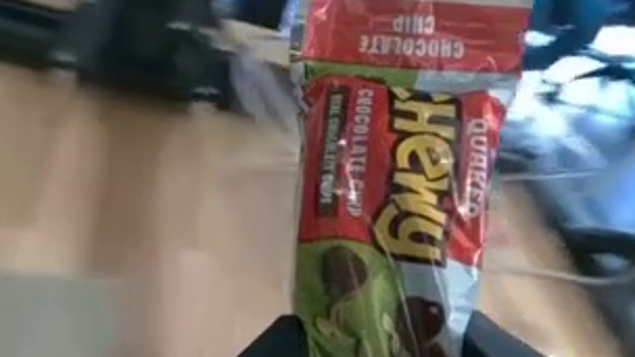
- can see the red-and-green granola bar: yes
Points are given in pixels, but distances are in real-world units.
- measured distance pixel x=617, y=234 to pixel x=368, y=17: 500 mm
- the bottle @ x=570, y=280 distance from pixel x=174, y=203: not in frame
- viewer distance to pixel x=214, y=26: 567 mm
